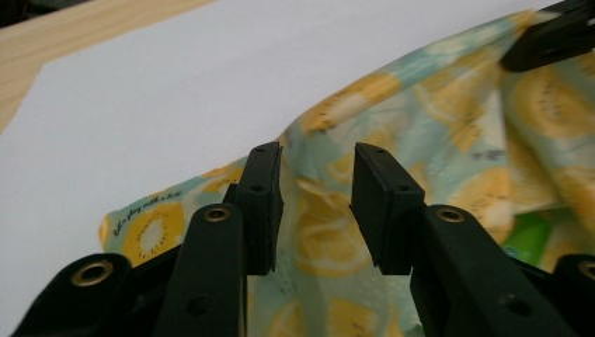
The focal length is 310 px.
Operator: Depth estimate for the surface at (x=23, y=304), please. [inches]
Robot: 7.4 in
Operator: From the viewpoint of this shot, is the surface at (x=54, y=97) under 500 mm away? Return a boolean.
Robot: true
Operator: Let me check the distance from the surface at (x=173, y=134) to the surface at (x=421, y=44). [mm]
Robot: 235 mm
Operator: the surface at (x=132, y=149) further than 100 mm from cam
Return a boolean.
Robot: true
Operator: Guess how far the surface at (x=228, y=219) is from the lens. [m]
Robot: 0.073 m
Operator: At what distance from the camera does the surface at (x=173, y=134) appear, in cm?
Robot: 24.0 cm
